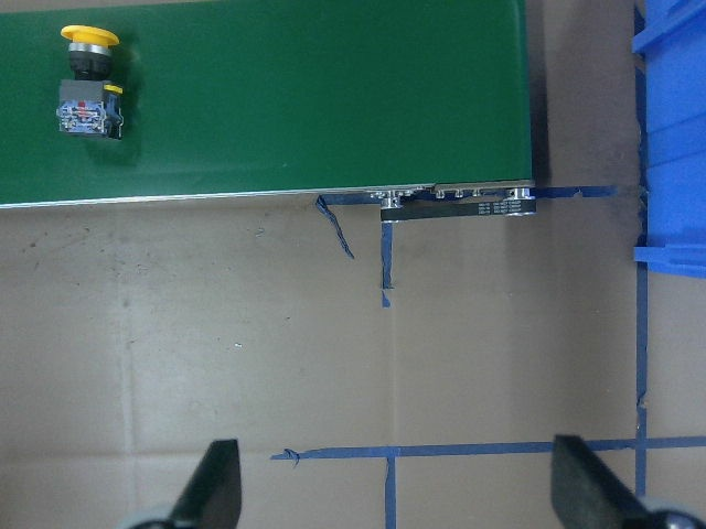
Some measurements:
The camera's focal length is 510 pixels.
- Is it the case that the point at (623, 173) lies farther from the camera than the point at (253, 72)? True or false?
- True.
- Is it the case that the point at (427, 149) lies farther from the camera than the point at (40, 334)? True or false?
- False.
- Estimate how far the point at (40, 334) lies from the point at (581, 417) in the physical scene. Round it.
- 0.52m.
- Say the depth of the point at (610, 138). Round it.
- 0.47m.
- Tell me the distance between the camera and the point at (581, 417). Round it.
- 0.49m.
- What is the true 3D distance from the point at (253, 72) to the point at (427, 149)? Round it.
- 0.15m.
